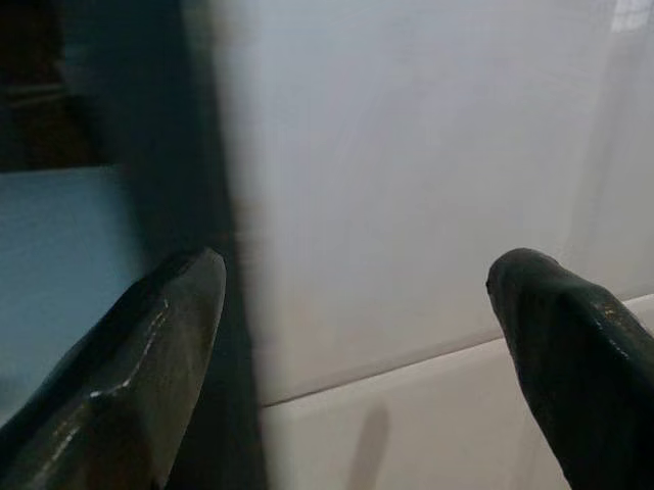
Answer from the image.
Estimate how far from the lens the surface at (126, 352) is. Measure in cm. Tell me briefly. It's 5.9 cm away.
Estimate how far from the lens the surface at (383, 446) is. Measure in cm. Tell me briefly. It's 22.1 cm away.
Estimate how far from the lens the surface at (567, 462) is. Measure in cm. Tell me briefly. It's 7.2 cm away.
